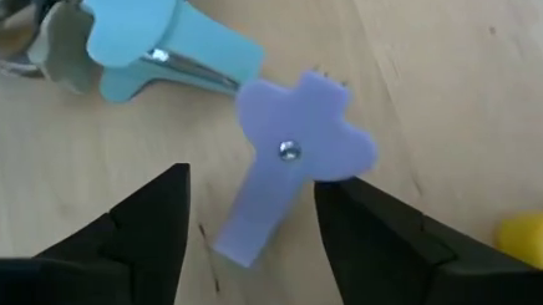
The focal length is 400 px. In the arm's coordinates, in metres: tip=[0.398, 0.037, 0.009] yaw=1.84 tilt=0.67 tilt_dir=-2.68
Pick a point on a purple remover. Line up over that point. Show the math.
Purple remover: pixel (292, 163)
Where the gripper would land: (251, 181)
Offset right in the picture ≈ 0.011 m
Offset up in the picture ≈ 0.001 m
Picture right, in the arm's axes = (cos(yaw), sin(yaw)) = (cos(1.84), sin(1.84)) = (-0.266, 0.964)
Picture up, in the arm's axes = (-sin(yaw), cos(yaw)) = (-0.964, -0.266)
Move = offset right × picture right + offset up × picture up = 0.011 × (-0.266, 0.964) + 0.001 × (-0.964, -0.266) = (-0.004, 0.010) m
Goal = tip + move = (0.398, 0.037) + (-0.004, 0.010) = (0.394, 0.047) m
Distance to move = √((-0.004)² + 0.010²) = 0.011 m
Lined up before the move (within 0.02 m)? 0.011 < 0.02, so yes
